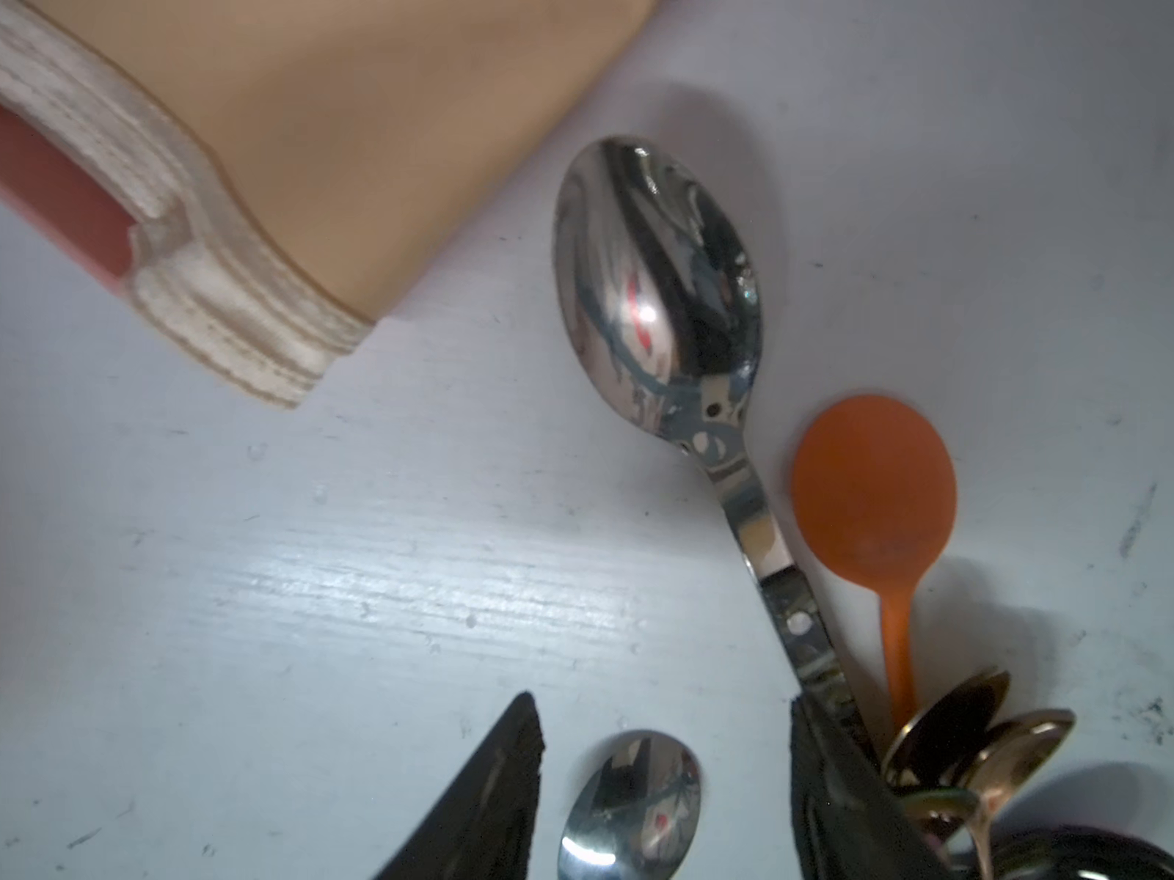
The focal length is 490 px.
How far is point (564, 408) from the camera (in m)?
0.118
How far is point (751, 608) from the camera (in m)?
0.134
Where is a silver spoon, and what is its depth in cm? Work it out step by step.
Location: (632, 823)
Edge pixels: (574, 805), (699, 805)
Size in the image = 699 - 574 = 125 px
Actual size: about 3.7 cm
Depth = focal length * actual size / size in the image = 490 * 3.7 / 125 = 14.5 cm
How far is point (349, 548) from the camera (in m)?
0.122
